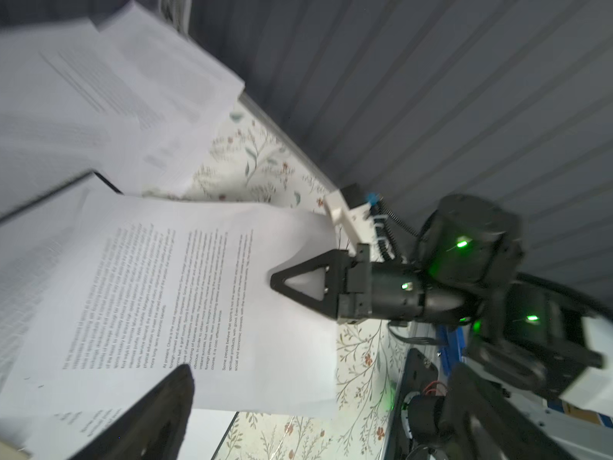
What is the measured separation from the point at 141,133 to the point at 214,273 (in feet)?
0.756

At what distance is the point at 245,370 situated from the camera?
25.4 cm

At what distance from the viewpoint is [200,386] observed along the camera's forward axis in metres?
0.248

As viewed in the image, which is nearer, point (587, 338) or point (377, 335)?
point (587, 338)

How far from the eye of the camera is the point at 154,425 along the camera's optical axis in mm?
76

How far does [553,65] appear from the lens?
310 mm

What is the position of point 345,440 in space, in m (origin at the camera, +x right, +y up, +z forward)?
(0.054, -0.269, 0.350)

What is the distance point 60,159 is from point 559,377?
0.541m

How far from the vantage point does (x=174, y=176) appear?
380 millimetres

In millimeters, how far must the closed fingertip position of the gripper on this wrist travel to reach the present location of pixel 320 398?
180

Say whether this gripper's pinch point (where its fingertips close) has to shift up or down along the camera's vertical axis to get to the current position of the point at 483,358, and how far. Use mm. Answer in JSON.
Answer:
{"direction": "down", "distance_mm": 51}

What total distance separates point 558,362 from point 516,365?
0.029m

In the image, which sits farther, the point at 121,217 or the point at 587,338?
the point at 121,217

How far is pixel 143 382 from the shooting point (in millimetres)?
264

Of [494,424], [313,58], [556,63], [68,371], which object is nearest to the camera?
[494,424]

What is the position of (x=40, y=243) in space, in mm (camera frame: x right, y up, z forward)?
(-275, -13, 282)

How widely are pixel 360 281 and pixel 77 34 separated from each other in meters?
0.520

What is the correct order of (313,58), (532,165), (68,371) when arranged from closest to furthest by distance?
(68,371), (532,165), (313,58)

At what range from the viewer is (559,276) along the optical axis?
0.471 m

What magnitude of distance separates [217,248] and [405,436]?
0.381 meters

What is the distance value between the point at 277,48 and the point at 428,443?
645 millimetres

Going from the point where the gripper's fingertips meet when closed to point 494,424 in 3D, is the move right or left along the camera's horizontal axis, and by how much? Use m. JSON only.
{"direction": "right", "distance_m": 0.047}

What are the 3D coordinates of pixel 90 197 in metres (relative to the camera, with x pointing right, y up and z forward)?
(-0.255, 0.036, 0.320)

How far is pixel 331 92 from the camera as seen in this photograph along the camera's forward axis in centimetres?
48.1

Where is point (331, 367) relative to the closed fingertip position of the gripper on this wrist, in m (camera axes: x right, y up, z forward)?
(0.021, -0.077, 0.161)

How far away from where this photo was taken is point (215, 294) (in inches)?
11.61

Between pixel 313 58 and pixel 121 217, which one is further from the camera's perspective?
pixel 313 58
